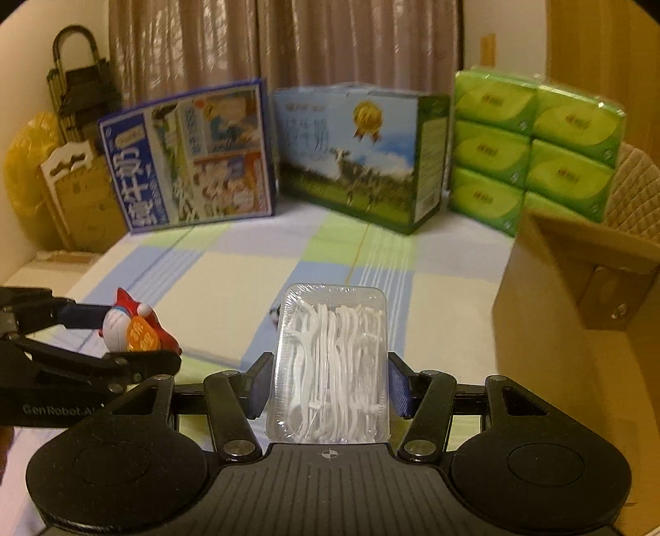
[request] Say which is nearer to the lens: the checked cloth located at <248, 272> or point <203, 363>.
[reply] point <203, 363>
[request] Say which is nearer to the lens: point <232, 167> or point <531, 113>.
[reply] point <531, 113>
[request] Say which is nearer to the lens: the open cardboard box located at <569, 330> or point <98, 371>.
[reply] point <98, 371>
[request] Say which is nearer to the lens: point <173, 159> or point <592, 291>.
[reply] point <592, 291>
